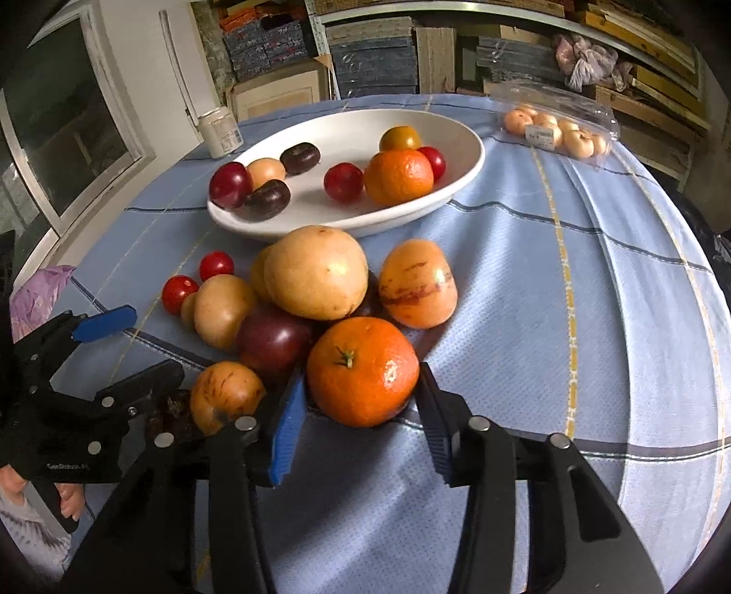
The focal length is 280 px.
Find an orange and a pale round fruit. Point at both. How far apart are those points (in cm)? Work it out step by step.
Orange: pixel (361, 366), depth ~ 9.8 cm
Pale round fruit: pixel (315, 269), depth ~ 10.8 cm
Offset across the image ~ 4.0 cm
Depth offset = 10.8 - 9.8 = 1.0 cm
Straight-line distance = sqrt(offset across the image**2 + depth offset**2) = sqrt(4.0**2 + 1.0**2) = 4.1 cm
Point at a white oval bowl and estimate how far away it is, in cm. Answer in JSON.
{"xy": [346, 135], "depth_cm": 30.1}
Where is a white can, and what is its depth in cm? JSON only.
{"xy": [217, 126], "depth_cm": 35.3}
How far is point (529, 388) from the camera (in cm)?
11.4
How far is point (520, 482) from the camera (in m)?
0.089
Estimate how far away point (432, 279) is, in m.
0.117
